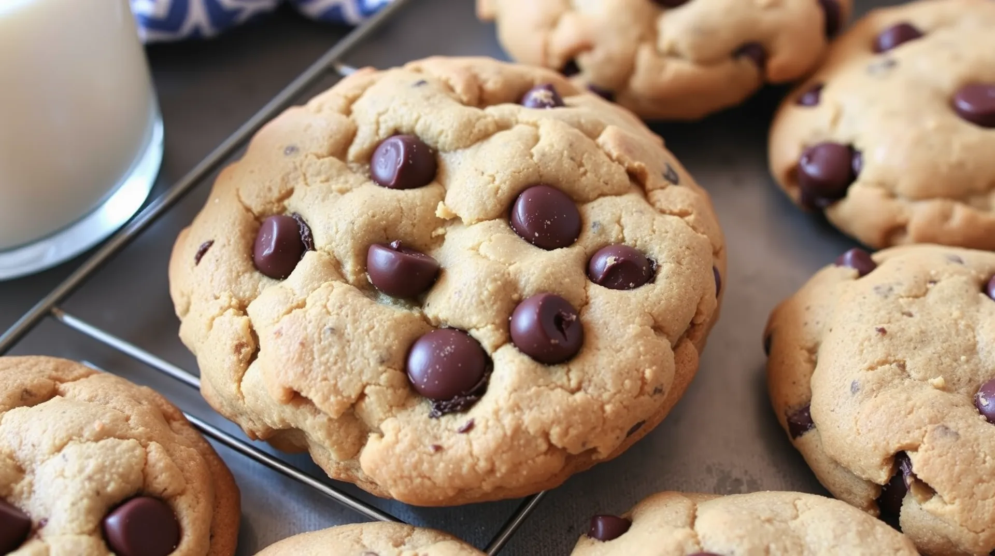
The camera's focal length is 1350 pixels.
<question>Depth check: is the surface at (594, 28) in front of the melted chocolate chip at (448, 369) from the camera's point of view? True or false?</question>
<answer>False</answer>
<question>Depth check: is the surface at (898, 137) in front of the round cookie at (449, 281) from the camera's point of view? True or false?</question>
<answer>False</answer>
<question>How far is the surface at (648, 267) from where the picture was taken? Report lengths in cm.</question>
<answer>Looks like 18.9 cm.</answer>
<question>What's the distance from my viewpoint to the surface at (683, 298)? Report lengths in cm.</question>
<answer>Roughly 18.8 cm.</answer>
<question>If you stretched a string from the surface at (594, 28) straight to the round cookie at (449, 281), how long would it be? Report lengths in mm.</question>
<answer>Estimated: 68 mm.</answer>
